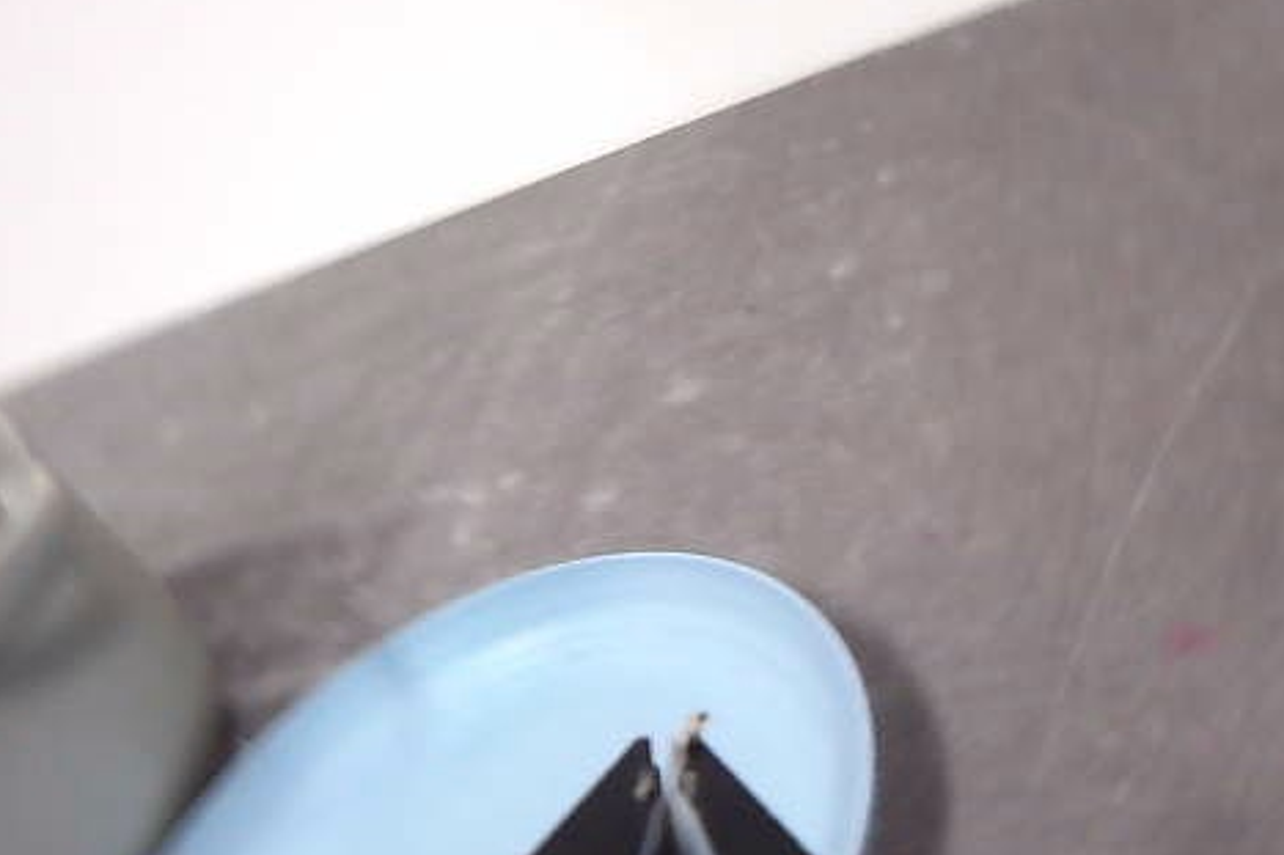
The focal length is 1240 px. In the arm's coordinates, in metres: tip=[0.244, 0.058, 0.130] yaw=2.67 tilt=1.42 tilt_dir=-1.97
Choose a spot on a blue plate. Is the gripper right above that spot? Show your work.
Blue plate: pixel (380, 809)
Spot straight below the gripper: below the image
Gap right in the image ≈ -0.137 m
Gap up in the image ≈ 0.159 m
Image right, in the arm's axes = (cos(yaw), sin(yaw)) = (cos(2.67), sin(2.67)) = (-0.891, 0.454)
Image up, in the arm's axes = (-sin(yaw), cos(yaw)) = (-0.454, -0.891)
Move = gap right × image right + gap up × image up = -0.137 × (-0.891, 0.454) + 0.159 × (-0.454, -0.891) = (0.050, -0.204) m
Goal = tip + move = (0.244, 0.058) + (0.050, -0.204) = (0.294, -0.146) m
Distance to move = √(0.050² + (-0.204)²) = 0.210 m
Lined up (within 0.02 m)? 0.210 ≥ 0.02, so no
